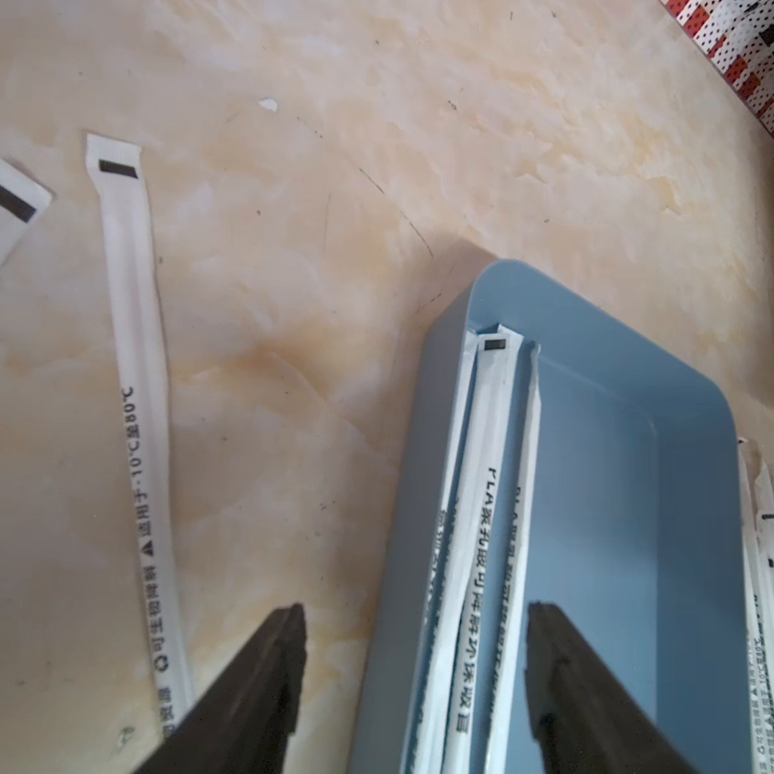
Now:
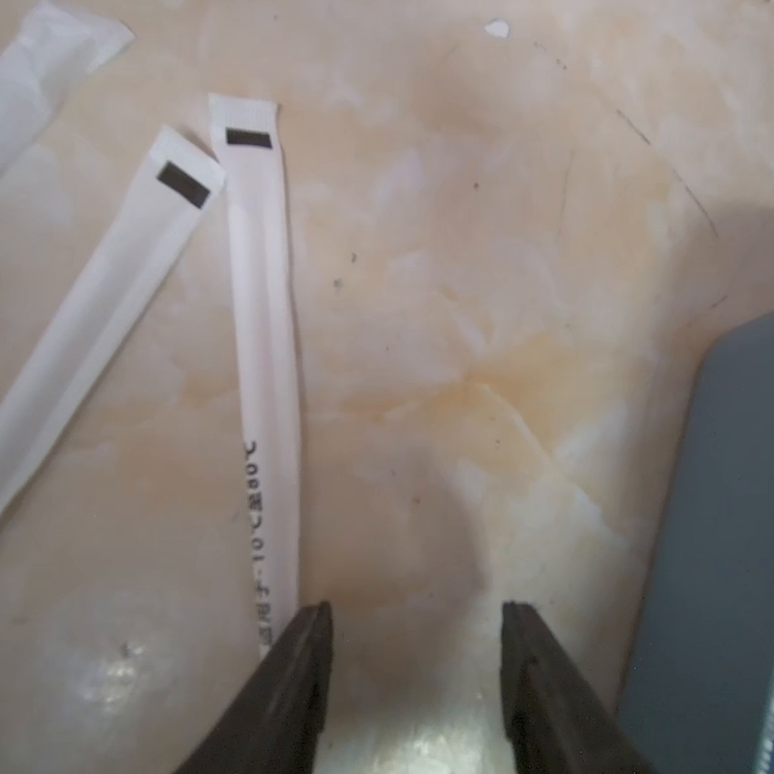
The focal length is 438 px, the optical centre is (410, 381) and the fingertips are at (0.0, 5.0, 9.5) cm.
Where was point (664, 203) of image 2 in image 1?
[396, 232]
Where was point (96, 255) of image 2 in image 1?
out of view
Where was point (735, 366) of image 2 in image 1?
[437, 333]
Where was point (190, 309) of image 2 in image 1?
[12, 298]
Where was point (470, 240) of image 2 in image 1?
[256, 250]
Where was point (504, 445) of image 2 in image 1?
[291, 395]
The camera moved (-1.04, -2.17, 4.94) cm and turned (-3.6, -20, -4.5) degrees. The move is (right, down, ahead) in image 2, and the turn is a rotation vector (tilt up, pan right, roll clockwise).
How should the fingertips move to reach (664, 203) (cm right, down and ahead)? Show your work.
Match in image 1: (396, 232)
Lens distortion: small
Without the rotation = (396, 232) rotated by (3.6, 20, 4.5) degrees = (570, 196)
Parallax in x = 570 − 664 = -94 px
Pixels from centre = 570 − 410 = 160 px
Depth = (focal length × move right − pixels from centre × move ahead) ÷ parallax = (438 × (-1.04) − 160 × 4.94) ÷ (-94) = (-455.52 − 790.4) ÷ (-94) = -1245.92 ÷ (-94) = 13.3 cm
Right of the camera ≈ 7.7 cm
Down from the camera ≈ -5.1 cm
From the fingertips = (right, down, depth) − fingertips = (7.7, -5.1, 13.3) − (0.0, 5.0, 9.5) = (7.7, -10.1, 3.8) cm
Between the fingers? no
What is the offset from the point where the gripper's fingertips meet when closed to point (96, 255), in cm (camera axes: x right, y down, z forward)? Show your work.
Match in image 1: out of view, so can't triangulate
Depth by eye ≈ 9.5 cm
Right of the camera ≈ -6.8 cm
Down from the camera ≈ -2.5 cm
From the fingertips = (right, down, depth) − fingertips = (-6.8, -2.5, 9.5) − (0.0, 5.0, 9.5) = (-6.8, -7.5, 0.0) cm
Between the fingers? no
